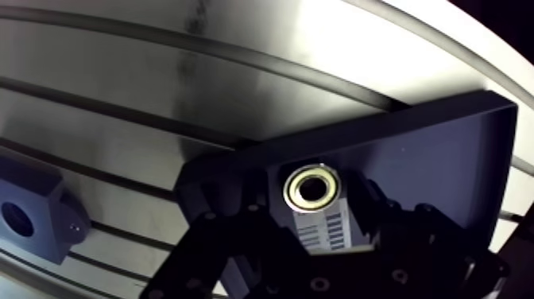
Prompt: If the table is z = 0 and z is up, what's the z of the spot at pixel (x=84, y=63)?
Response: Approx. 0.0 in

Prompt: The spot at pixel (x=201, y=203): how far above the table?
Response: Approx. 1.1 in

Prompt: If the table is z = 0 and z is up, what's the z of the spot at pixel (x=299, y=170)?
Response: Approx. 0.6 in

